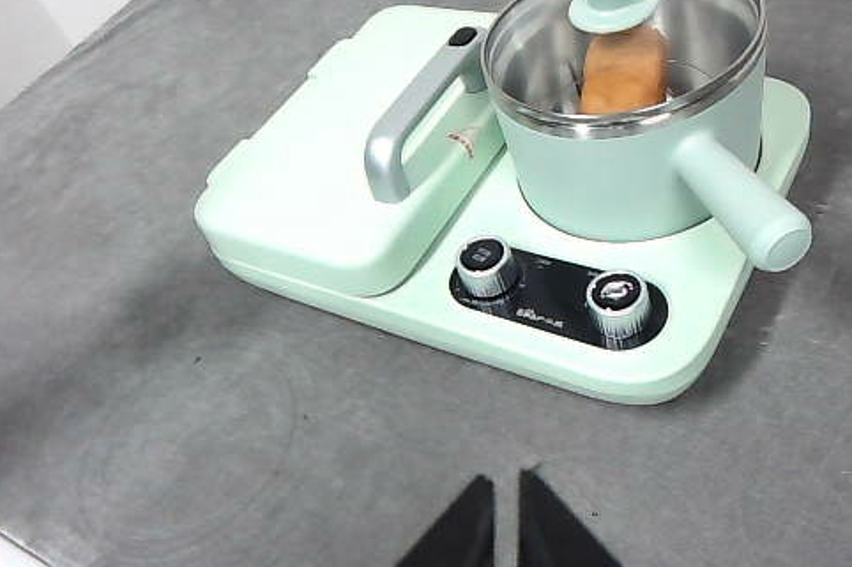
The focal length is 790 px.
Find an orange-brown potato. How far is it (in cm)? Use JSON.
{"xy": [623, 73], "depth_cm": 43.8}
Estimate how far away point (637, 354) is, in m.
0.420
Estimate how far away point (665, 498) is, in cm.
42.5
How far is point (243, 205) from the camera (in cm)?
52.4
